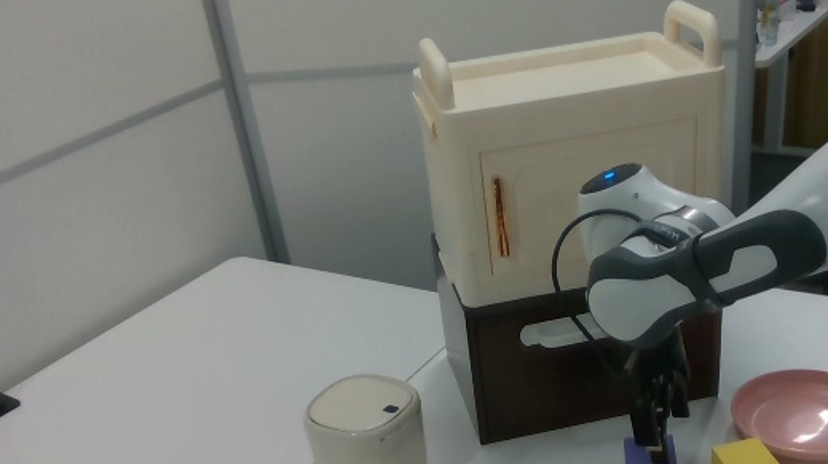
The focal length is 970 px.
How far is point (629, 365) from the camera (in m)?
1.09
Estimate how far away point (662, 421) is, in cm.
110.8
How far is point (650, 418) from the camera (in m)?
1.08
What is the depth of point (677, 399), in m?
1.20
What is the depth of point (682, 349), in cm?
109.0
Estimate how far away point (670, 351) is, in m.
1.07
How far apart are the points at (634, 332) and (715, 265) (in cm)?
12.0
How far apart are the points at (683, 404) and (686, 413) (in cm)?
1.5
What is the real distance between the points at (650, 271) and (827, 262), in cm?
15.8
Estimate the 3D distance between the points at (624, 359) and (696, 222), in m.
0.21
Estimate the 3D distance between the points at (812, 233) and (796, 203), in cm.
2.7
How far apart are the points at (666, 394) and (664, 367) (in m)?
0.04
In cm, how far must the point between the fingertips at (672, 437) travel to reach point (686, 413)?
4.4
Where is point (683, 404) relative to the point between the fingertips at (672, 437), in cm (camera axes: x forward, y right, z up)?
1.9, 1.7, 4.0
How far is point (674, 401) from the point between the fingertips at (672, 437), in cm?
4.9
